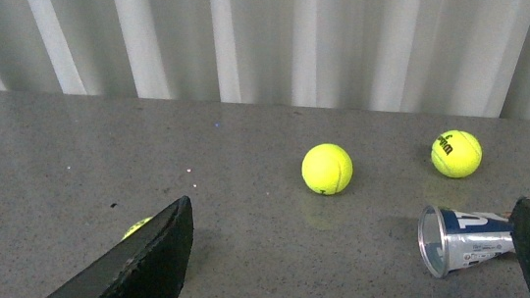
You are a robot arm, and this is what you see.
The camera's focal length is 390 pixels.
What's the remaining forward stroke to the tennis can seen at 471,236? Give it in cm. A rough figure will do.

Something like 20 cm.

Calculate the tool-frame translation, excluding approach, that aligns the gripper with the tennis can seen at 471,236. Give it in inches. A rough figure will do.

It's 6 in right and 8 in down.

